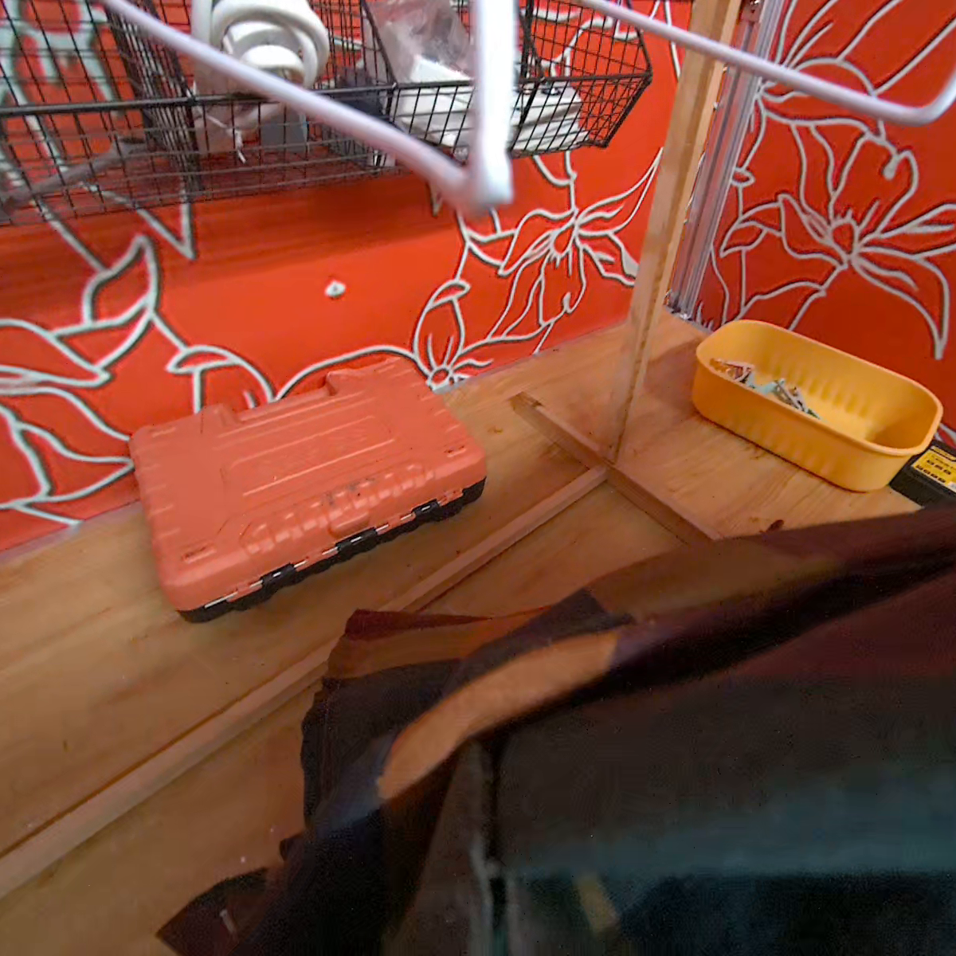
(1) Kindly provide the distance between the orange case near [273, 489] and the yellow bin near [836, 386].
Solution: 645 mm
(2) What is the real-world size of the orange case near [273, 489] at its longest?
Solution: 262 mm
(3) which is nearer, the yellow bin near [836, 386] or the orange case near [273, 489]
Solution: the orange case
